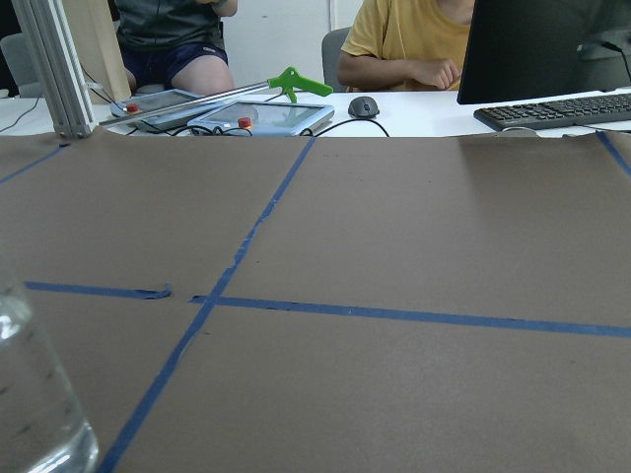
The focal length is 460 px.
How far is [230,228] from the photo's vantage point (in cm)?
47.6

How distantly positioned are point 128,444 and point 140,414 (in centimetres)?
2.1

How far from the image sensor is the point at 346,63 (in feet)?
4.705

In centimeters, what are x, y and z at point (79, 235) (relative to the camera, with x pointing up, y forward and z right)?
(0.0, 48.0, -25.0)

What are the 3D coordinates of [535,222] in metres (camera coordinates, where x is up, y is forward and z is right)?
(0.013, 0.450, 0.216)

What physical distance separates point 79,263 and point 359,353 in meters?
0.286

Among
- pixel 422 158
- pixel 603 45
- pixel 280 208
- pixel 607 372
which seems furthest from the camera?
pixel 603 45

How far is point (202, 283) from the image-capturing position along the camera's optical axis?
39.4 cm

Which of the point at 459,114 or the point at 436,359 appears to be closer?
the point at 436,359

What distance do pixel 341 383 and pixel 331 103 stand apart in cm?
104.6

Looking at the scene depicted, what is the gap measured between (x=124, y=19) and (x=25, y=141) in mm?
1060

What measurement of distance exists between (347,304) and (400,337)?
54mm

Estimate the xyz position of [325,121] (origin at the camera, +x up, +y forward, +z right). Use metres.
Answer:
(0.269, 1.082, 0.022)

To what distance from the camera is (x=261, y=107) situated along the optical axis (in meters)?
1.164

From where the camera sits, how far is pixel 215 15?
5.642ft

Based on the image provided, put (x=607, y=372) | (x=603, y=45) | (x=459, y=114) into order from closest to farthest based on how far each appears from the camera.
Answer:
(x=607, y=372) < (x=603, y=45) < (x=459, y=114)

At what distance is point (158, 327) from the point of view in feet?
1.139

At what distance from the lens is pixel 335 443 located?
25.4 centimetres

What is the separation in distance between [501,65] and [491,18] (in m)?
0.072

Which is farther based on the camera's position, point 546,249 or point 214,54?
point 214,54

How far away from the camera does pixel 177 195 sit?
1.810 ft

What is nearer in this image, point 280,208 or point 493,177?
point 280,208

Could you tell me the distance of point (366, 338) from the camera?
0.324 metres
